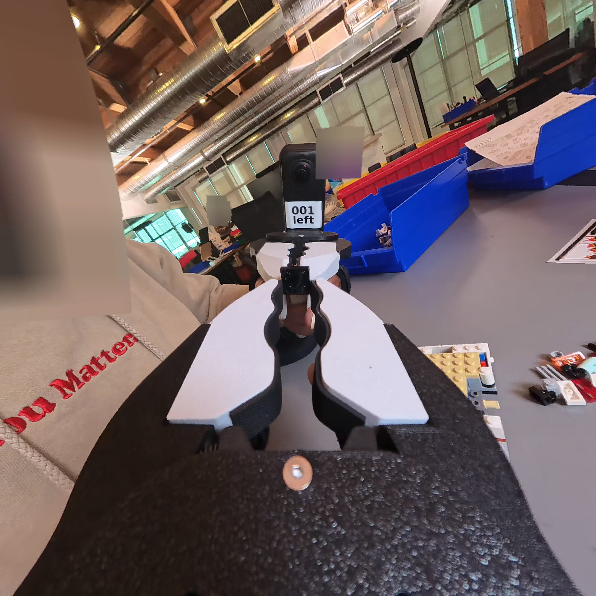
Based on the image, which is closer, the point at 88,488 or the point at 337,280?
the point at 88,488

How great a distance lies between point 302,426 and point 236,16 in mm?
3899

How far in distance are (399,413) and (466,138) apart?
2.743ft

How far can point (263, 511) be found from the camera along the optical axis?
4.4cm

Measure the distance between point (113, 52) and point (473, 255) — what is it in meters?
4.696

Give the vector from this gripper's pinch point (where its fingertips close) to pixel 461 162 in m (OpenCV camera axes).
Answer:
(0.308, -0.247, 0.327)

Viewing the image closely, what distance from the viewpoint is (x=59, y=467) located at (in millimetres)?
160

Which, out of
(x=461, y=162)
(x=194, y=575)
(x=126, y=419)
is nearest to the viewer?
(x=194, y=575)

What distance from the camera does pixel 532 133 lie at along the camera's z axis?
0.496 meters

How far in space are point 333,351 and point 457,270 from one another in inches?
13.14

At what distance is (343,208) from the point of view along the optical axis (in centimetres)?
112.3

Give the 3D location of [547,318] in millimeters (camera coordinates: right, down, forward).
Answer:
(211, 18, 212)

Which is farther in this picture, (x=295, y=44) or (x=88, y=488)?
(x=295, y=44)

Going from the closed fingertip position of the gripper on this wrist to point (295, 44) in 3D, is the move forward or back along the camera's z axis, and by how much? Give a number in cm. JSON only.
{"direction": "forward", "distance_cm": 426.0}

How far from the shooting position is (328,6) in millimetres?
4003

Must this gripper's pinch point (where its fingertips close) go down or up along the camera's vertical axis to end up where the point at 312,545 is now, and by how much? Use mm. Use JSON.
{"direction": "down", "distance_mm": 49}

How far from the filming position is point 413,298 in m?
0.332

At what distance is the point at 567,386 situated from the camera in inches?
6.25

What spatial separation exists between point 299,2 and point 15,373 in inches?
158.18

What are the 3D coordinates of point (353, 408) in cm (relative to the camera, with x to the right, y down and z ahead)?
(1.5, 2.9, 6.6)

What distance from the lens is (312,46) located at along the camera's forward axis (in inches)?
178.34

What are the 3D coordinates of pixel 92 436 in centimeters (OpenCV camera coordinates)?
(-15.0, 10.1, 18.2)

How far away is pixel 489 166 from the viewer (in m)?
0.534

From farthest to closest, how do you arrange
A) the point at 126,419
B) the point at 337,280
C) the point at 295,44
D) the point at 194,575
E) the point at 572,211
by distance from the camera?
1. the point at 295,44
2. the point at 572,211
3. the point at 337,280
4. the point at 126,419
5. the point at 194,575

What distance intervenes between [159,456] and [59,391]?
0.189m

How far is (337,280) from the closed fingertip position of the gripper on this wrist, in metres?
0.077

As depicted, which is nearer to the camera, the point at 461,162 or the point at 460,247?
the point at 460,247
